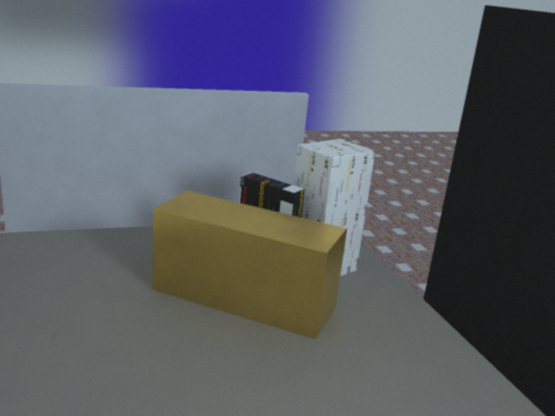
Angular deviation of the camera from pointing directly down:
69 degrees
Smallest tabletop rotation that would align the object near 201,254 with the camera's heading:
70 degrees
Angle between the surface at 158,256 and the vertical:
0 degrees
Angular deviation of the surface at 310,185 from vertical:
0 degrees
